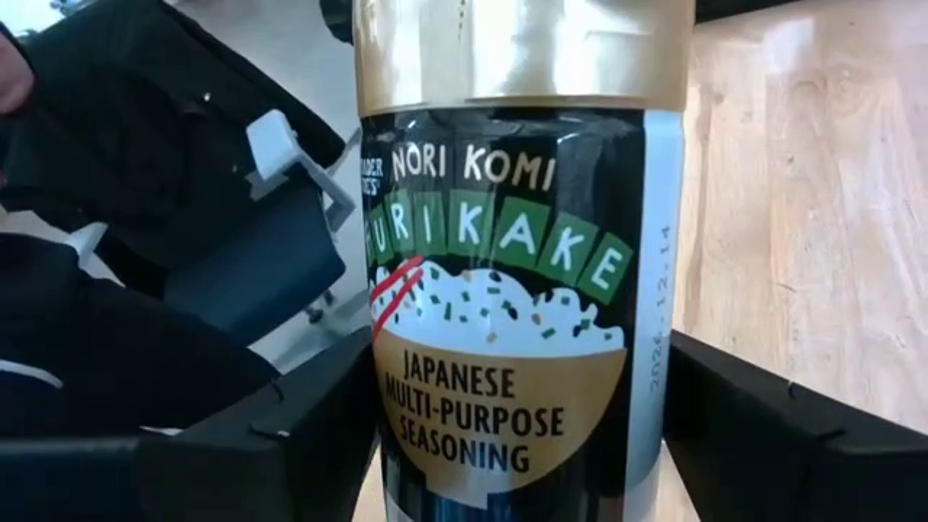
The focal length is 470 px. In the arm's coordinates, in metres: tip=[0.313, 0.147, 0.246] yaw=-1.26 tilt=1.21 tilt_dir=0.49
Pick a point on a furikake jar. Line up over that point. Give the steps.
Furikake jar: pixel (515, 276)
Where the gripper would land: (510, 343)
Offset right in the picture ≈ 0.014 m
Offset up in the picture ≈ -0.018 m (measured in the arm's xy plane; from this camera angle, the point appears above the landing spot)
Picture right, in the arm's axes = (cos(yaw), sin(yaw)) = (cos(-1.26), sin(-1.26)) = (0.306, -0.952)
Picture up, in the arm's axes = (-sin(yaw), cos(yaw)) = (0.952, 0.306)
Move = offset right × picture right + offset up × picture up = 0.014 × (0.306, -0.952) + (-0.018) × (0.952, 0.306) = (-0.013, -0.019) m
Target = tip + move = (0.313, 0.147) + (-0.013, -0.019) = (0.300, 0.128) m
Distance to move = √((-0.013)² + (-0.019)²) = 0.023 m
Already lined up (within 0.02 m)? 0.023 ≥ 0.02, so no
